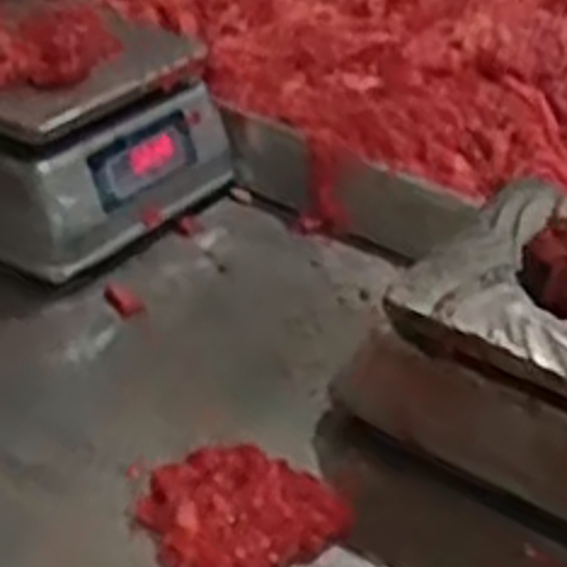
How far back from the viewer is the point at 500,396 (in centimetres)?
86.0

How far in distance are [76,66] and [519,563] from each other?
1.666 feet

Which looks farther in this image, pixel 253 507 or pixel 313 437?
pixel 313 437

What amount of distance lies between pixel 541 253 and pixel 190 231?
1.150 ft

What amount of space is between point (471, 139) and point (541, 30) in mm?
183

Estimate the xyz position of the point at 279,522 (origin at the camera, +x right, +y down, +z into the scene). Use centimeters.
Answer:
(-0.2, 14.4, 83.6)

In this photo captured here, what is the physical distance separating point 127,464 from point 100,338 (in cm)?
14.1

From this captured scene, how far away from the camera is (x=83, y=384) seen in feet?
3.171

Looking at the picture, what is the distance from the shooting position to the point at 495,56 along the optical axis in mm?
1304

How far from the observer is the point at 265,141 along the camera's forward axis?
1.186 meters

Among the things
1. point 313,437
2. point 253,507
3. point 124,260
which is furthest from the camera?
point 124,260

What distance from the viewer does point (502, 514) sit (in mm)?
875

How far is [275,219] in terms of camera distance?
116.6 cm

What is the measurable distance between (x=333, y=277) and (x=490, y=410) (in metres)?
0.267

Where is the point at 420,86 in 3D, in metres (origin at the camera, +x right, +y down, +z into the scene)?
(0.129, -0.187, 1.282)

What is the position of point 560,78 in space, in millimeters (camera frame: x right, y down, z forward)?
(269, -198, 1307)

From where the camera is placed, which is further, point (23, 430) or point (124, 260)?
point (124, 260)

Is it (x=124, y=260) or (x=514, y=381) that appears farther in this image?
(x=124, y=260)

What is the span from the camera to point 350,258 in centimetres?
112.7

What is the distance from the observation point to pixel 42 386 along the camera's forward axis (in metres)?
0.958

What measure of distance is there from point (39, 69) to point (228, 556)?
0.430 metres

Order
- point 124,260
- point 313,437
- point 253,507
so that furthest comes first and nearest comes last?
point 124,260 → point 313,437 → point 253,507

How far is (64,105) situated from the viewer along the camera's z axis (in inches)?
40.84
